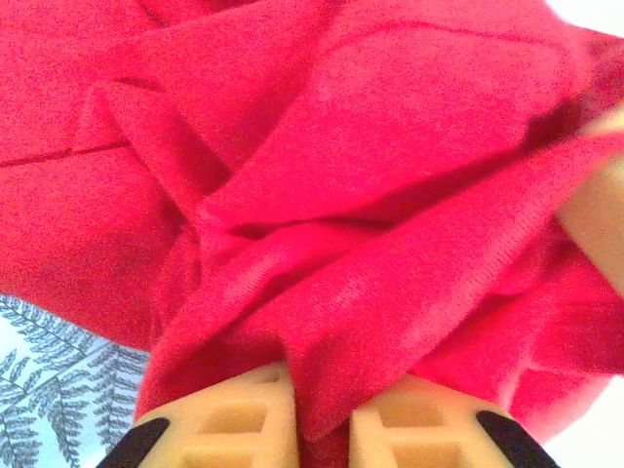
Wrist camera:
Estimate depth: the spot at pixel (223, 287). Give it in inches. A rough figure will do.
3 in
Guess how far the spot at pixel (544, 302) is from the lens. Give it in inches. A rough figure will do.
3 in
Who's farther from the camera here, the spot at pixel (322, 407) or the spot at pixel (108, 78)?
The spot at pixel (108, 78)
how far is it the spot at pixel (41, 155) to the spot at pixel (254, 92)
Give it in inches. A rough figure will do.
4 in
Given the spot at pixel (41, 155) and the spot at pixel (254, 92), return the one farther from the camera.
The spot at pixel (41, 155)
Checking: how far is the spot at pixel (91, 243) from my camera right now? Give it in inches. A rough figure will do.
5 in
